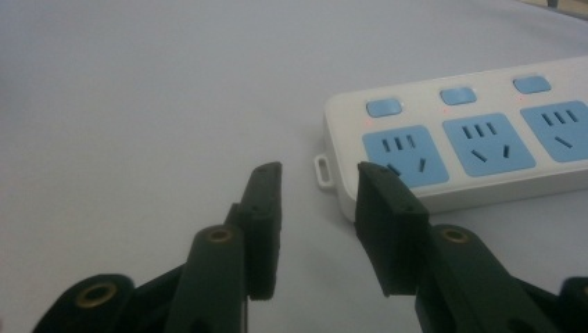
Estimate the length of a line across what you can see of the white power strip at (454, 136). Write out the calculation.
Physical size ≈ 7.5 cm
Edges: (445, 77), (466, 208)
Apparent size = √((466 - 445)² + (208 - 77)²) = 133 px
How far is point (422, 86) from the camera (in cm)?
17.2
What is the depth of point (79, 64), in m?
0.25
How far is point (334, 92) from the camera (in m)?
0.21
